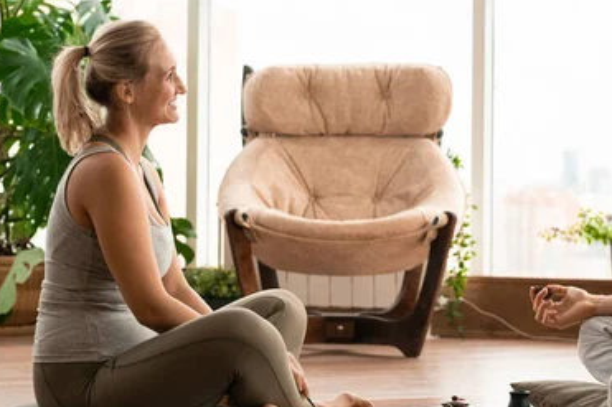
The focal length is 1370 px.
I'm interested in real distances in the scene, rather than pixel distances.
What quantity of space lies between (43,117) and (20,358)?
88 cm

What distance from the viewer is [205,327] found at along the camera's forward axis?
284cm

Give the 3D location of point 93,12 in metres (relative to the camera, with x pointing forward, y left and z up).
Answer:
(5.72, 0.88, 0.79)

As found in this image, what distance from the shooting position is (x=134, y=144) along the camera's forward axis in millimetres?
2979

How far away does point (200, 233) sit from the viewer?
644cm

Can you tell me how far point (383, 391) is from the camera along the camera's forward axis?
4.06 metres

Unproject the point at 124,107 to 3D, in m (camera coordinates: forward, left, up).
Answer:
(2.97, 0.39, 0.21)

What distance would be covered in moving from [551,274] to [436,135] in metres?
0.94

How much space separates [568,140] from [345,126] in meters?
1.11

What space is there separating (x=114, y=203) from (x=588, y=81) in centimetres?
368

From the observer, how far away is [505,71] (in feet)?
20.2

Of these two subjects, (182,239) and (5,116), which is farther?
(182,239)

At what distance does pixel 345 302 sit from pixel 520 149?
1.10 metres

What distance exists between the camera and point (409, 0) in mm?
6241

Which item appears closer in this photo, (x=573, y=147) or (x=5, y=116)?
(x=5, y=116)

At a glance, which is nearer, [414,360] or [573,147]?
[414,360]

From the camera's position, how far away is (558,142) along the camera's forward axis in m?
6.10

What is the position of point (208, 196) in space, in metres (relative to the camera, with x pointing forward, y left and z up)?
(6.43, 0.45, 0.03)

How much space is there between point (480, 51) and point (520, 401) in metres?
3.31

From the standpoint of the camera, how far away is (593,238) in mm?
5736

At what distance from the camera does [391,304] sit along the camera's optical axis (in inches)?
214
